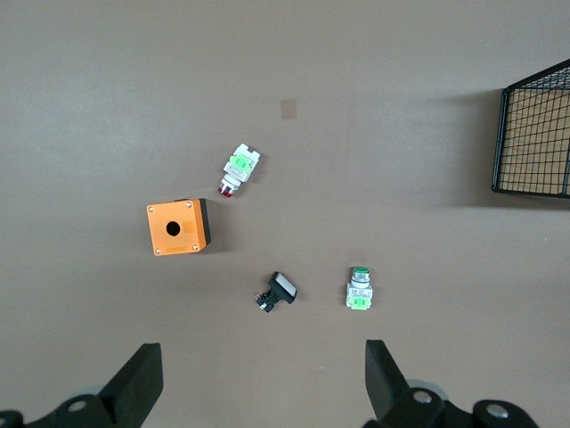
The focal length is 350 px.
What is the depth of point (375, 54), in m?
0.523
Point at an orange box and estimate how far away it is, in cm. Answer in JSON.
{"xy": [179, 225], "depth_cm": 51.2}
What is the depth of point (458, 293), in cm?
56.6
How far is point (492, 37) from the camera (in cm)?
51.0
